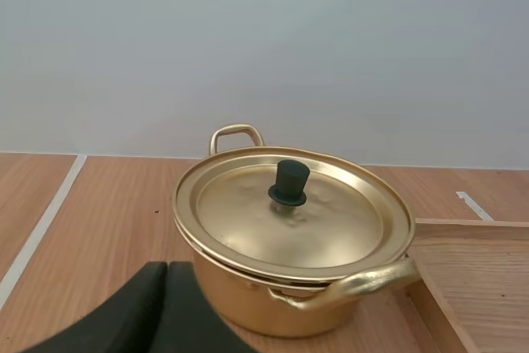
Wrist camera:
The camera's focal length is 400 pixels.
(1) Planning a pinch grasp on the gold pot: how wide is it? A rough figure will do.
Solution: roughly 0.16 metres
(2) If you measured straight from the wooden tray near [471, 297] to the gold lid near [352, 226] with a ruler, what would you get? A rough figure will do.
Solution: roughly 0.12 metres
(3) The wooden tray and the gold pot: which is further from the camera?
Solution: the wooden tray
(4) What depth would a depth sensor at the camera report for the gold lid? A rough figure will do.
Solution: roughly 0.26 metres
